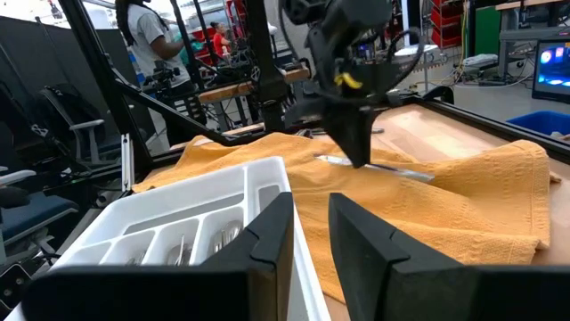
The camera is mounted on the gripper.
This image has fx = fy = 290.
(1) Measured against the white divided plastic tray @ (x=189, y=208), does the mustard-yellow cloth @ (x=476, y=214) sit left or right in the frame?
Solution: right
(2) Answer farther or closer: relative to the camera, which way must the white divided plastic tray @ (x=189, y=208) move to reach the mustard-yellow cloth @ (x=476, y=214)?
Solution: closer
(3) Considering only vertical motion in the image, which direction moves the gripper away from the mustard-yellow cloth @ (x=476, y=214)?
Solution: up
